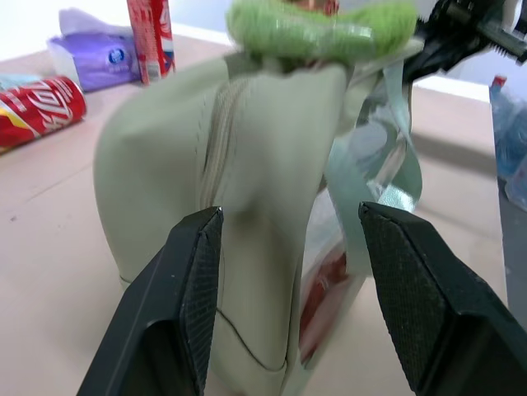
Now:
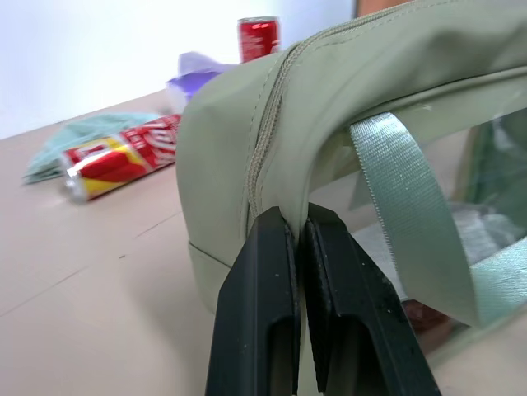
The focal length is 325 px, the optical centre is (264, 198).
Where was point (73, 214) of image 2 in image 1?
out of view
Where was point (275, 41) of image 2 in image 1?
[165, 5]
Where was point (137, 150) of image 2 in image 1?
[21, 113]
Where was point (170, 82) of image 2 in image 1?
[51, 42]
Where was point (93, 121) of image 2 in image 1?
out of view
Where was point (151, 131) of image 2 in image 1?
[34, 93]
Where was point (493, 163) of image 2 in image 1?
hidden
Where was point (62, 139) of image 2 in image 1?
out of view
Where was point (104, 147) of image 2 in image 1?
out of view
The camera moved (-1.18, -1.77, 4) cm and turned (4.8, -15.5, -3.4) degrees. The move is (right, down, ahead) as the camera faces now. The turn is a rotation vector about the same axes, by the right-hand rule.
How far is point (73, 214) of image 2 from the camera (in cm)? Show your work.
Same point in image 1: out of view, so can't triangulate
Estimated depth ≈ 32.0 cm
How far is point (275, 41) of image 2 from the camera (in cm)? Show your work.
Same point in image 1: (165, 5)
Lens distortion: small
Corrected for the turn = (165, 5) rotated by (-4.8, 15.5, 3.4) degrees = (268, 44)
Disparity in x = 268 − 275 = -7 px, too small to triangulate
Estimated depth ≈ 43.2 cm
